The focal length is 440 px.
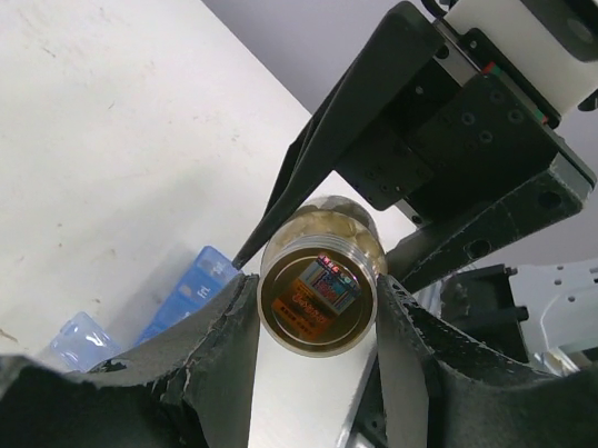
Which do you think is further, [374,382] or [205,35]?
[205,35]

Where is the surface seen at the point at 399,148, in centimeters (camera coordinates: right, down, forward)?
(4.6, -3.4, 19.7)

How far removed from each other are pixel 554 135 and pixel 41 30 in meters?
0.441

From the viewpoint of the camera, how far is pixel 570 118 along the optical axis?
55.7 centimetres

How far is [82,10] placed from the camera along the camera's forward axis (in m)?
0.460

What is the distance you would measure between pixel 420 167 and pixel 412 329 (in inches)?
4.69

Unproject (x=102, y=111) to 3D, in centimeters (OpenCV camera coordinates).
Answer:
(-17.7, -10.1, 40.0)

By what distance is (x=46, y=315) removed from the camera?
27.8 cm

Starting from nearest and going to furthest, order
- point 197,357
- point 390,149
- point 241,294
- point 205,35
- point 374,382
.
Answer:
point 197,357 < point 241,294 < point 390,149 < point 374,382 < point 205,35

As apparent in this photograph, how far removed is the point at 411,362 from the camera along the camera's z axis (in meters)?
0.074

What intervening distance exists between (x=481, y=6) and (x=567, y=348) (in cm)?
30.0

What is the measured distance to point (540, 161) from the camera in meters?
0.161

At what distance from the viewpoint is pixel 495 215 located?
166 mm

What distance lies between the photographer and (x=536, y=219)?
0.160m

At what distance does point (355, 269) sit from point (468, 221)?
0.207 ft

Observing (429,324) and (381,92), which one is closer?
(429,324)

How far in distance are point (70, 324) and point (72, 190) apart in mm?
129

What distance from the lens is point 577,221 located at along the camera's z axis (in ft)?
2.004

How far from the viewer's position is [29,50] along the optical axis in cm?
38.9

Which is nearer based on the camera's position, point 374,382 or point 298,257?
point 298,257

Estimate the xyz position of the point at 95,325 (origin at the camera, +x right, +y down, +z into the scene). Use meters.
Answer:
(-0.120, 0.060, 0.259)

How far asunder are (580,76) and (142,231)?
1.020 feet

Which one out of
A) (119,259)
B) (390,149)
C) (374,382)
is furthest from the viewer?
(374,382)
